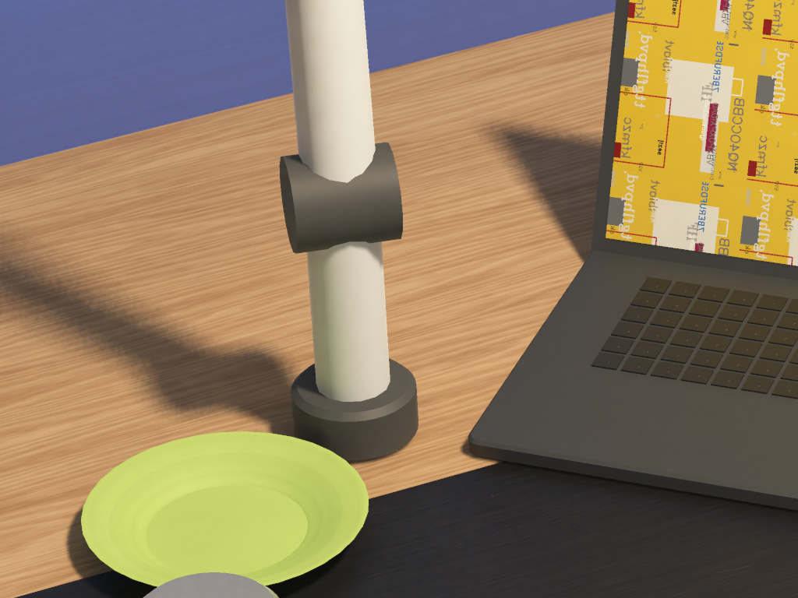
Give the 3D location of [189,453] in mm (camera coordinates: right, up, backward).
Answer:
(-124, -91, -2189)

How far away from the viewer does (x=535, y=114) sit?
257.1 cm

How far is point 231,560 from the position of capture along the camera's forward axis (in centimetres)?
211.0

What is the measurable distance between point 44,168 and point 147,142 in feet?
0.25

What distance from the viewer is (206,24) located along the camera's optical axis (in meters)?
2.56

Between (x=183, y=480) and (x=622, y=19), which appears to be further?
(x=622, y=19)

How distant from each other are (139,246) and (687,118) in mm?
374

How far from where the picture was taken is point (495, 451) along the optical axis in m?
2.19

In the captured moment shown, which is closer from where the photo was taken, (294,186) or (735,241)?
(294,186)

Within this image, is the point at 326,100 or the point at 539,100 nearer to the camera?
the point at 326,100

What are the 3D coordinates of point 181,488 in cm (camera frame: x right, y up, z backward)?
(-12.7, -11.1, -217.3)

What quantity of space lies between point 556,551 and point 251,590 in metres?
0.19

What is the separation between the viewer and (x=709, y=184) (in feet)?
7.69

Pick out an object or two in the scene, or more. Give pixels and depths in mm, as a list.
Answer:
- plate (225, 508): 2156 mm

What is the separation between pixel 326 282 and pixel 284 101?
1.548 ft

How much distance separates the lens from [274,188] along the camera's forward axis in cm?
249.7

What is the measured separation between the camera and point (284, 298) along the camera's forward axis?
237.0 cm

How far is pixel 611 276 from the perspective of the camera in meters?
2.35
